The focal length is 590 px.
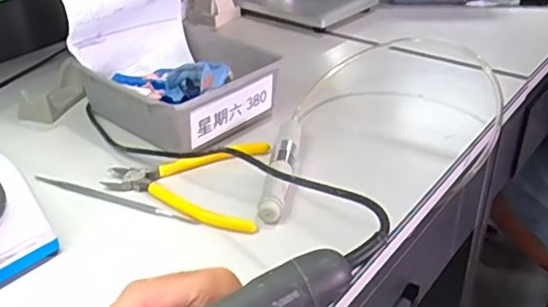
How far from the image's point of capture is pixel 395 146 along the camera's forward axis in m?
0.582

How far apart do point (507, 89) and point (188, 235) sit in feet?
1.555

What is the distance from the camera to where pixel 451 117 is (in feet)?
2.022

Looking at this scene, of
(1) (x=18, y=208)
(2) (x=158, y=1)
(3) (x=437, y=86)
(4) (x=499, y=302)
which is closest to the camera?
(1) (x=18, y=208)

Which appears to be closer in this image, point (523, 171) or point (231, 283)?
point (231, 283)

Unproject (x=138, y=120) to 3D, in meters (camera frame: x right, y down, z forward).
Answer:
(-0.132, -0.032, 0.570)

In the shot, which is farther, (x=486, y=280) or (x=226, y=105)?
(x=486, y=280)

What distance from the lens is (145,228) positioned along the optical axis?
1.524 feet

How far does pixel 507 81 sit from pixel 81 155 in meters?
0.514

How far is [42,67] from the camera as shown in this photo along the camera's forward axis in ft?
2.496

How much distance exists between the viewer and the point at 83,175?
532mm

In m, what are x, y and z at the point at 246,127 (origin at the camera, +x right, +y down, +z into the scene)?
(-0.029, -0.028, 0.635)

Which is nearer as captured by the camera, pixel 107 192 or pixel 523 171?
pixel 107 192

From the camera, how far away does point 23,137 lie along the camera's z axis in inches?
23.86

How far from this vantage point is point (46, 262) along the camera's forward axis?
442mm

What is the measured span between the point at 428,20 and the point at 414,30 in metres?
0.028

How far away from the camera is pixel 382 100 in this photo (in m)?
0.674

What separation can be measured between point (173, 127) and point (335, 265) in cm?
29.4

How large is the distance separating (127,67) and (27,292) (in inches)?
12.16

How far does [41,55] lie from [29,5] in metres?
0.067

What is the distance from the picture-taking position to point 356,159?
0.563 metres

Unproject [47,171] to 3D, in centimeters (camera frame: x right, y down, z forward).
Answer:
(-21.1, 1.7, 54.6)

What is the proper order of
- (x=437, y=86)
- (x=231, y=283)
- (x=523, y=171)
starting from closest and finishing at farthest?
1. (x=231, y=283)
2. (x=437, y=86)
3. (x=523, y=171)
